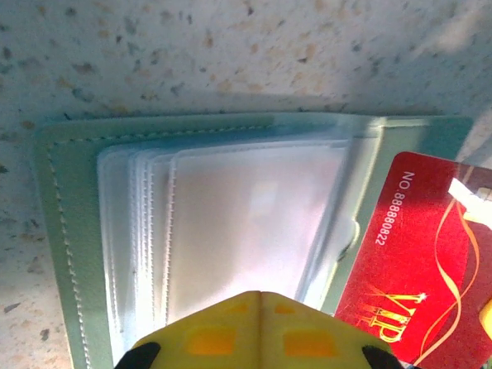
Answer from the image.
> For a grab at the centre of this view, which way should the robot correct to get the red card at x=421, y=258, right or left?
right
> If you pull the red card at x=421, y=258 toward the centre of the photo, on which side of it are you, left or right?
left
